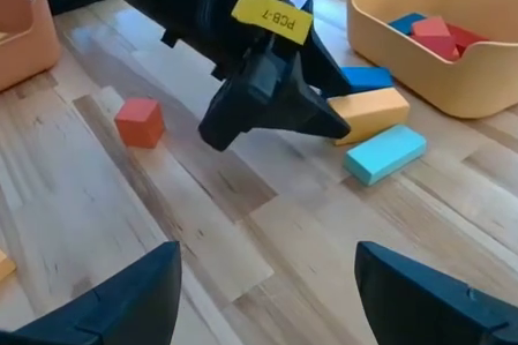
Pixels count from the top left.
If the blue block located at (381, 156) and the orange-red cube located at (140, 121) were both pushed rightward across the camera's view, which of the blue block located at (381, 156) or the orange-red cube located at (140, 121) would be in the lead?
the blue block

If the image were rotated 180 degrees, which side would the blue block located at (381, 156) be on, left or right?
left

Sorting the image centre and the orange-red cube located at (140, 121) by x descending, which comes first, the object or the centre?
the centre

